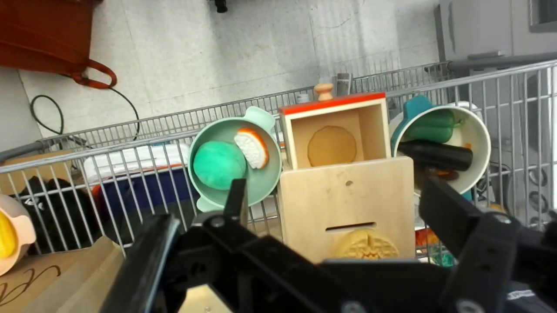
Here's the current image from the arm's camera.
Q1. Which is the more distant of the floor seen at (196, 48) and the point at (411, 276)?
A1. The floor seen at (196, 48) is deeper.

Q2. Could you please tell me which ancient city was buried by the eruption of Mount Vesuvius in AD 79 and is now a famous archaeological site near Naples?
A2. The city was Pompeii.

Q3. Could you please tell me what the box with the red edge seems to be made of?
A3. It seems to be made of light-coloured wood.

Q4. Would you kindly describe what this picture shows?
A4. A black gripper is held over a metal wire basket containing a green bowl with toy-like items, a wooden box and a cup holding dark objects, with a pale floor behind.

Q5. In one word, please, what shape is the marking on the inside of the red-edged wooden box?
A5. Circle

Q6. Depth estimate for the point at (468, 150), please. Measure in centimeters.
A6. The point at (468, 150) sits about 42.1 centimetres away.

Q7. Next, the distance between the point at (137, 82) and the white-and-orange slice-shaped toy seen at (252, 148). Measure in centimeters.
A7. The distance is about 84.9 centimetres.

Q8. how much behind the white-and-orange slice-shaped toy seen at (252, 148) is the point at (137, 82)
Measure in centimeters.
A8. 68.0 centimetres, approximately.

